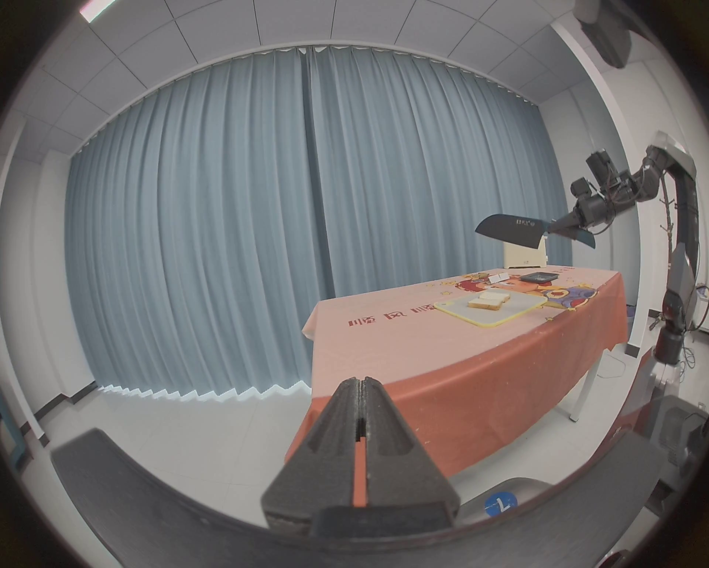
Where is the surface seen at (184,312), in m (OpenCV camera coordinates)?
(-1.238, 0.202, 1.132)

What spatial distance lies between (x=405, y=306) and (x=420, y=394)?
0.348 m

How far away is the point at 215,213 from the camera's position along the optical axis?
1.095 meters

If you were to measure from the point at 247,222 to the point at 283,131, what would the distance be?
68.2 centimetres

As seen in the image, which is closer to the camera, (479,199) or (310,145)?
(310,145)

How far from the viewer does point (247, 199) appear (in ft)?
3.602

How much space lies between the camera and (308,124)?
3.593 ft

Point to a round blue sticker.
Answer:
(501, 505)

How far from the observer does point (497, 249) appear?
1.493 metres

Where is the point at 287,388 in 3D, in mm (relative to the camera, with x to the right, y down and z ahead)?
(-508, 802, 1337)

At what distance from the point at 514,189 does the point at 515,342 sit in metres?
2.084

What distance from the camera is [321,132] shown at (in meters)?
1.092

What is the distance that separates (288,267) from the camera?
46.68 inches

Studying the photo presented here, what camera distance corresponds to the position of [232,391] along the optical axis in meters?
1.287

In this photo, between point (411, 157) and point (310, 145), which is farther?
point (411, 157)

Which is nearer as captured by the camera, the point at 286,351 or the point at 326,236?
the point at 326,236

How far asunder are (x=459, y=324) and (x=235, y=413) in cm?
148.6

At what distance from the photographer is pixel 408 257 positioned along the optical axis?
1.374m
